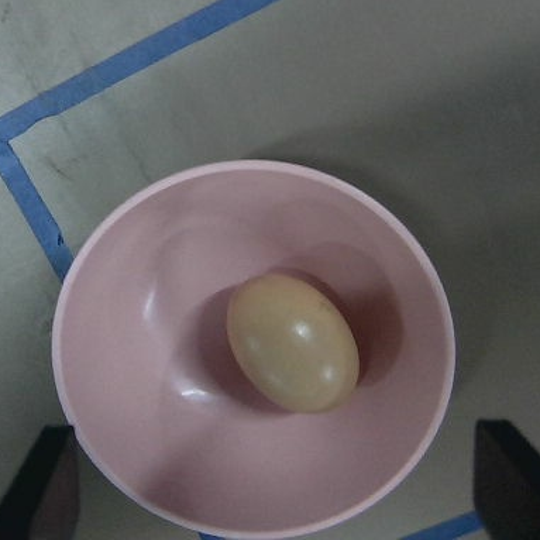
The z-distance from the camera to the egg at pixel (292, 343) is 23.9 centimetres.
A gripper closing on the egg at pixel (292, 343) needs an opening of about 4.3 centimetres.
